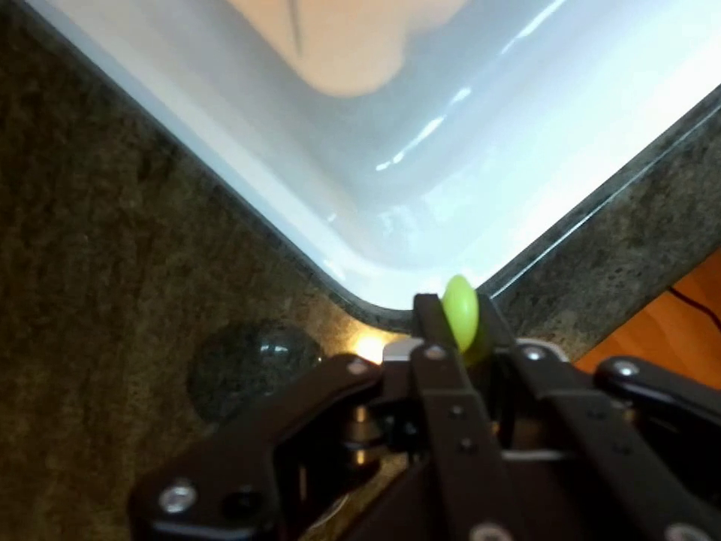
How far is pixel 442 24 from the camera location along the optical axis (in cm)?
50.3

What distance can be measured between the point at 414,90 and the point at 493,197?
15.6 centimetres

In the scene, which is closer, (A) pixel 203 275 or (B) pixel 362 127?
(A) pixel 203 275

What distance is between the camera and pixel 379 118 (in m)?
0.513

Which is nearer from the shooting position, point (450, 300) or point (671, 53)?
point (450, 300)

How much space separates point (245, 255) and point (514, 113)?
282mm

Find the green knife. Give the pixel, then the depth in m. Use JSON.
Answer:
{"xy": [460, 317], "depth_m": 0.154}

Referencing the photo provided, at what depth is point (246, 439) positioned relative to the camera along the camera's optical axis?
0.096 m

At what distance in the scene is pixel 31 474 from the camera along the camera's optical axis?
1.225 feet

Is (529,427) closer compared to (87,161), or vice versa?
(529,427)

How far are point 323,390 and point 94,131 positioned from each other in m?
0.253

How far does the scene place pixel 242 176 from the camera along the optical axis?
335mm

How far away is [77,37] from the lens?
29.2cm

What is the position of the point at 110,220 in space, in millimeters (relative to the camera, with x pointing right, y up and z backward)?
(-145, 29, -316)

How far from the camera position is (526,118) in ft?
1.529

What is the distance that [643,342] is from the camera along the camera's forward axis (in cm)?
154.5

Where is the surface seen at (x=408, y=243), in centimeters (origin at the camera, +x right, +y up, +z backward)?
(3.6, 2.1, -41.9)

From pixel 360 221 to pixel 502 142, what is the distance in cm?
14.0
